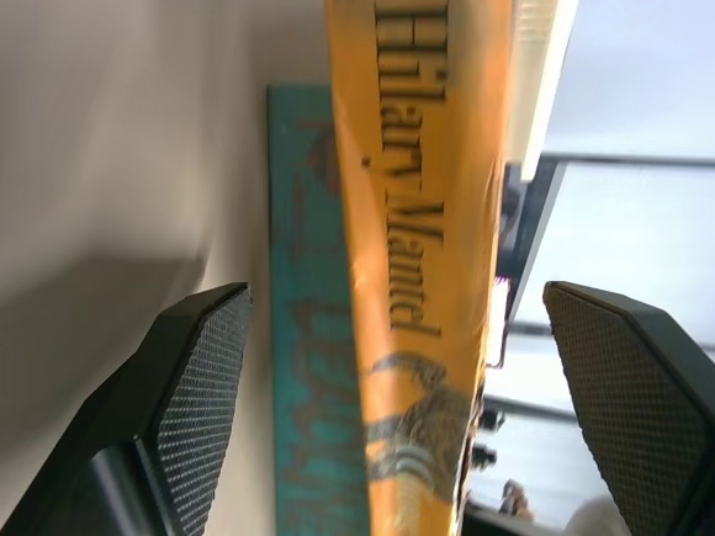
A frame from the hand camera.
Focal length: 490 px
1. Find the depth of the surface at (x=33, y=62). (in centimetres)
Estimated at 6.5 centimetres.
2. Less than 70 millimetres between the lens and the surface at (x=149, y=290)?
No.
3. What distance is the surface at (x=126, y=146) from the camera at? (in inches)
The surface at (x=126, y=146) sits about 3.3 inches away.
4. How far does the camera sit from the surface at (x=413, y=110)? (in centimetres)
9.1 centimetres.
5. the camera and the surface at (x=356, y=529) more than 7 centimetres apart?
Yes.
